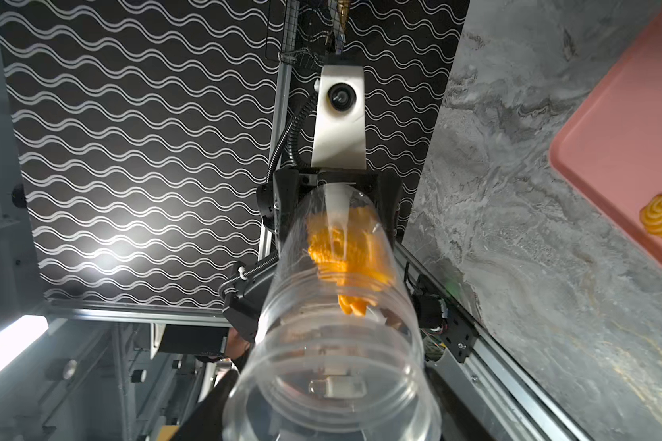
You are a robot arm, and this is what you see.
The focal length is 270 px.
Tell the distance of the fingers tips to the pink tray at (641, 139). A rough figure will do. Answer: The gap is 16 inches.
